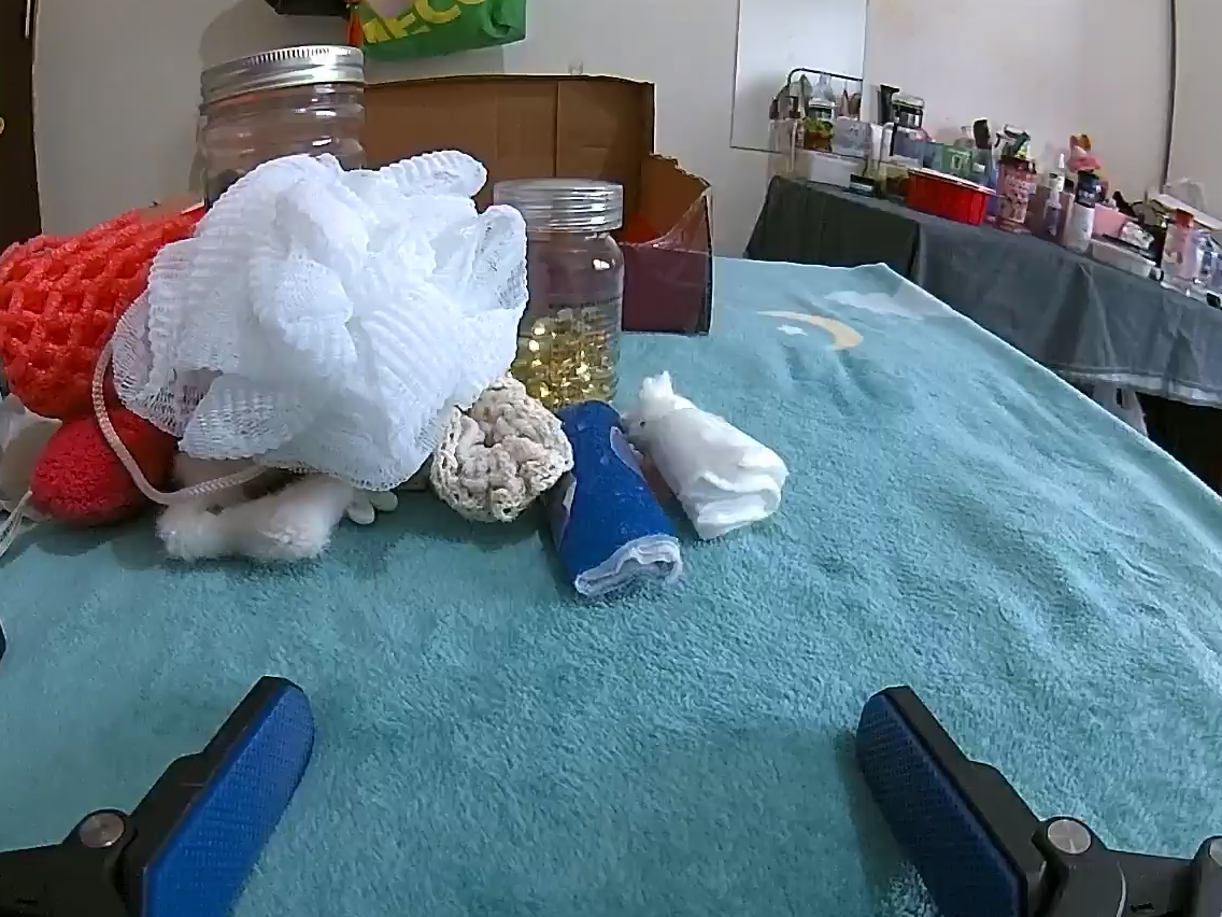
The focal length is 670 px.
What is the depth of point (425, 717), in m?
0.112
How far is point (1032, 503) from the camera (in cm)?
18.1
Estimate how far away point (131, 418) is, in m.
0.152
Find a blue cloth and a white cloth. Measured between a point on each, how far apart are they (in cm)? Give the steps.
Blue cloth: pixel (614, 536), depth ≈ 13.9 cm
White cloth: pixel (332, 308), depth ≈ 11.8 cm
Difference in the image plane ≈ 7.1 cm
Depth difference = 13.9 - 11.8 = 2.1 cm
Distance = √(difference in the image plane² + depth difference²) = √(7.1² + 2.1²) = 7.4 cm
